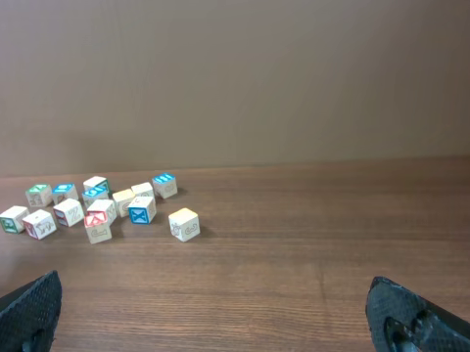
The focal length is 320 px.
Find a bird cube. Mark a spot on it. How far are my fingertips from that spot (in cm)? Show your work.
Where the fingertips would meet: at (213, 291), depth: about 9.5 cm
Bird cube: at (39, 225), depth: about 45.4 cm
Ahead = object depth - fingertip depth = 45.4 - 9.5 = 35.9 cm
Right of the fingertips: about -25.1 cm
Down from the fingertips: about 3.8 cm
Total distance = sqrt(ahead^2 + right^2 + down^2) = sqrt(35.9^2 + (-25.1)^2 + 3.8^2) = 44.0 cm
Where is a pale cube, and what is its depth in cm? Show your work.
Position in the image: (39, 192)
Opposite edges: (26, 195), (51, 195)
Size in pixels = 51 - 26 = 25 px
Actual size: about 4.0 cm
Depth = focal length * actual size / size in pixels = 320 * 4.0 / 25 = 51.2 cm
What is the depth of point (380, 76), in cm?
53.5
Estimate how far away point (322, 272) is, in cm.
34.7
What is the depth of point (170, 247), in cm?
41.0
